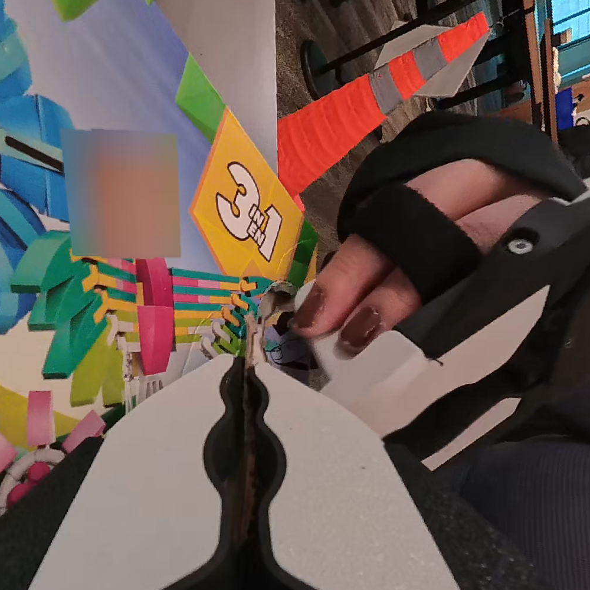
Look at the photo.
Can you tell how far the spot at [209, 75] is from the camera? 26.0 centimeters.
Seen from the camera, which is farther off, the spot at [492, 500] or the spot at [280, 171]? The spot at [280, 171].
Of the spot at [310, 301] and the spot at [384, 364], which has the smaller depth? The spot at [384, 364].
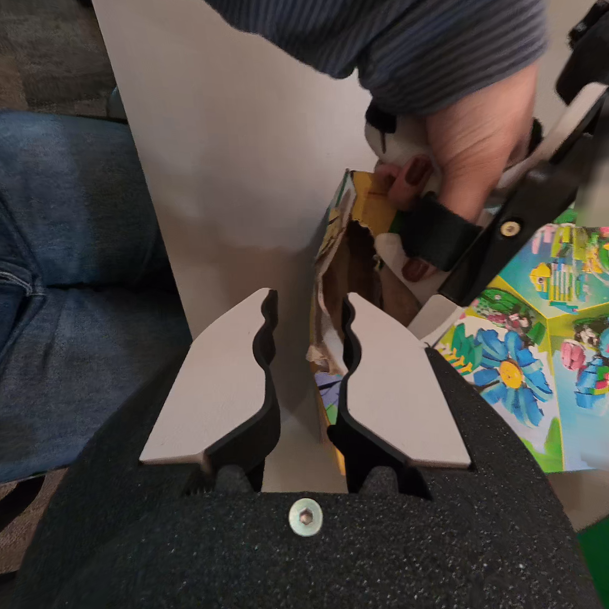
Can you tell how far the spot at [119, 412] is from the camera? 7.1 centimeters.
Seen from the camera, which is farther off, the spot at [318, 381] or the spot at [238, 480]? The spot at [318, 381].
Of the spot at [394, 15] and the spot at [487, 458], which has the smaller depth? The spot at [487, 458].
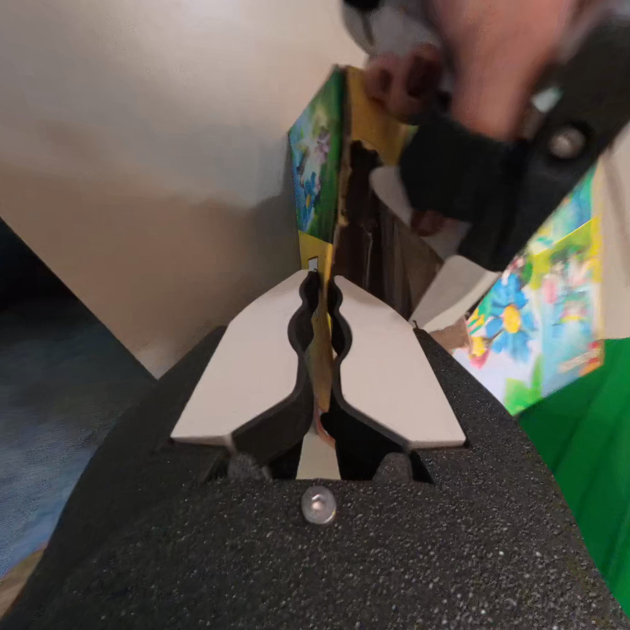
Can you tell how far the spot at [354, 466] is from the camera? 19.3 centimeters.
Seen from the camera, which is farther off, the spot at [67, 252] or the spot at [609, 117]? The spot at [67, 252].
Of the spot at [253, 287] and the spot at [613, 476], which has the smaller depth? The spot at [253, 287].
